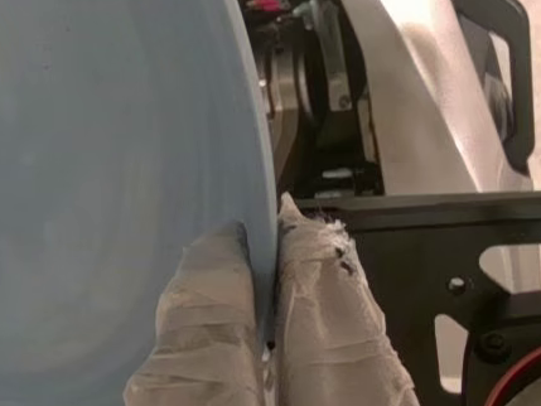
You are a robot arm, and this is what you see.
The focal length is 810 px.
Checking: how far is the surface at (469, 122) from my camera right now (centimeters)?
~75.7 centimeters

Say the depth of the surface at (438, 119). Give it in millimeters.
~754 millimeters

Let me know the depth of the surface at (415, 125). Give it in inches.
~30.4 inches

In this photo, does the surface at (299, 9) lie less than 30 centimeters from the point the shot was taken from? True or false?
False

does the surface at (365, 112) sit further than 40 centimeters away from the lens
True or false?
True

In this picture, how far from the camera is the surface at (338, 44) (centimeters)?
~77.0 centimeters

